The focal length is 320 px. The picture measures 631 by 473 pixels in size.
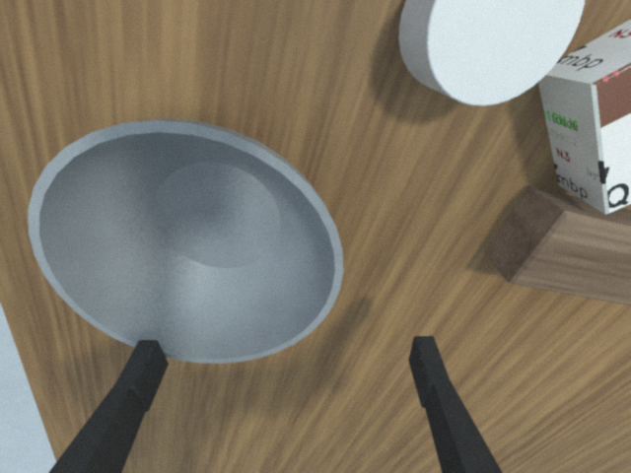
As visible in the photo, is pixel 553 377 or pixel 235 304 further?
pixel 553 377

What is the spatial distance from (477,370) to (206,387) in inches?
7.37

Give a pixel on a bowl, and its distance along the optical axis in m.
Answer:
[186,239], 0.146 m

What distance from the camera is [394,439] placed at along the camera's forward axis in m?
0.27

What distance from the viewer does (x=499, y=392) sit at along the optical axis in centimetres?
23.5

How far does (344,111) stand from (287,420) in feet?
0.76

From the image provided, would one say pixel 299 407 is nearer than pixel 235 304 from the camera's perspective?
No

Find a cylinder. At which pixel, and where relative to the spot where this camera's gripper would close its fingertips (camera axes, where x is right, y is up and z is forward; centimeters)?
(485, 44), offset (5.7, 9.8, -4.6)

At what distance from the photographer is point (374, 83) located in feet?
0.38

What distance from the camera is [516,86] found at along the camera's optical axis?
0.296 feet

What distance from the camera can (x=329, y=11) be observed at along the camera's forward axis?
103 mm

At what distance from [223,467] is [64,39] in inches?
13.07

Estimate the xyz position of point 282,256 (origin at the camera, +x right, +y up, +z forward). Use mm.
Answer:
(-15, -9, 147)

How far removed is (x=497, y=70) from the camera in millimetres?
88

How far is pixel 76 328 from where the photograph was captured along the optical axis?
7.15 inches

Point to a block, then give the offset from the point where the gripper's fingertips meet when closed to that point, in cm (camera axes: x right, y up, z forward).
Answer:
(565, 246), offset (11.3, 4.3, -0.2)

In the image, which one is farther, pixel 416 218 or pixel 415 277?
pixel 415 277

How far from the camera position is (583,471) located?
323mm

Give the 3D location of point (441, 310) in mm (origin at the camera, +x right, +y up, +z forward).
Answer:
(73, -43, 184)

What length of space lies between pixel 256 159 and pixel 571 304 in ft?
0.64
